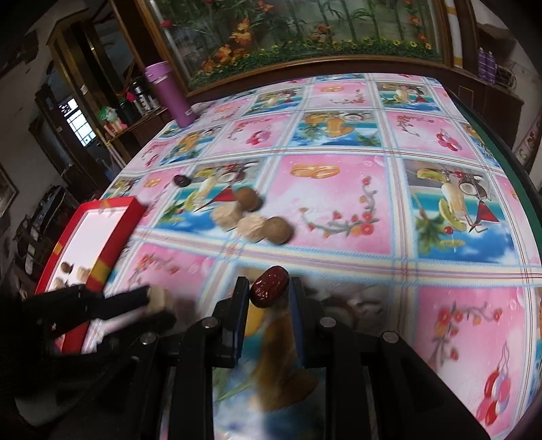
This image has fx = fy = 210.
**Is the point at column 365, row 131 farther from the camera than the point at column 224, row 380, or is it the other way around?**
the point at column 365, row 131

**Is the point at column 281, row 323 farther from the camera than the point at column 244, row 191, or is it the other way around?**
the point at column 244, row 191

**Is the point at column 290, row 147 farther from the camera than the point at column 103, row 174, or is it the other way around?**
the point at column 103, row 174

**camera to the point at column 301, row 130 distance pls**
11.1 inches

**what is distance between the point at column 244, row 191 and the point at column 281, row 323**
4.7 inches

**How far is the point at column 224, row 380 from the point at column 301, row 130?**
12.3 inches

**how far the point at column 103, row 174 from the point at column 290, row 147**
157.0 inches

